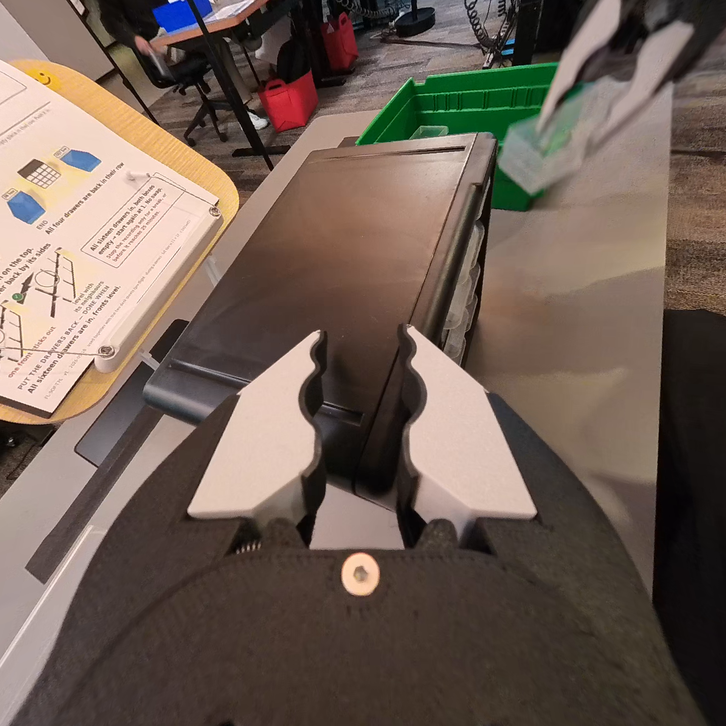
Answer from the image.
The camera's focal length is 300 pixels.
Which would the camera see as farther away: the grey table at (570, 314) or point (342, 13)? Point (342, 13).
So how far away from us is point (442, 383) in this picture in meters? 0.10m.
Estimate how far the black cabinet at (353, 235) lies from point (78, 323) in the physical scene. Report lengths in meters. 0.27m.
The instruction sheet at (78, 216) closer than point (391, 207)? No.
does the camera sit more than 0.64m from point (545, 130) No.
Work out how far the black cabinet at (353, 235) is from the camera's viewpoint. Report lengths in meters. 0.20m.
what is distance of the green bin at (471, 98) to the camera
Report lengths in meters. 0.54m.
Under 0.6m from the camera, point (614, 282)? Yes.
